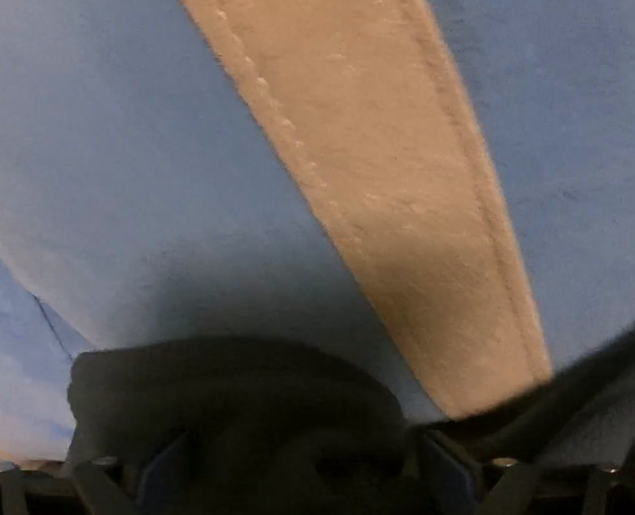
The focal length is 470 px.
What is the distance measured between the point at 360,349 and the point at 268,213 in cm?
5.3

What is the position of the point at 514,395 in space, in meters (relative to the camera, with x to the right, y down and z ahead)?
(0.070, 0.046, 0.150)

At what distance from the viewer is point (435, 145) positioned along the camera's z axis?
0.108 meters

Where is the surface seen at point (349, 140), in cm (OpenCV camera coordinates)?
(0.8, -2.9, 11.3)

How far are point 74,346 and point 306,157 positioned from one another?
172 mm

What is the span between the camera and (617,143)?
0.094m

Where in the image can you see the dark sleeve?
(246, 397)

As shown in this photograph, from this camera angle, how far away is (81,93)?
0.124 meters

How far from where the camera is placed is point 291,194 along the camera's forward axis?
126mm

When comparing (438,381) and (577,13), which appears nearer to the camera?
(577,13)

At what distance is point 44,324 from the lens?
0.702 ft

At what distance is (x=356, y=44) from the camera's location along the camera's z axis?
100 millimetres

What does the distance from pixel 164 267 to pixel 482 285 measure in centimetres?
10.2

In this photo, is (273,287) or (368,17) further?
(273,287)

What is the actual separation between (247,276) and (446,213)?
0.210 ft

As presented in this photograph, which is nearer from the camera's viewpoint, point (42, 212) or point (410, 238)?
point (410, 238)

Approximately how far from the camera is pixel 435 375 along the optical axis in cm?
15.5

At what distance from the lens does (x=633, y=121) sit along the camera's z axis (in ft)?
0.295
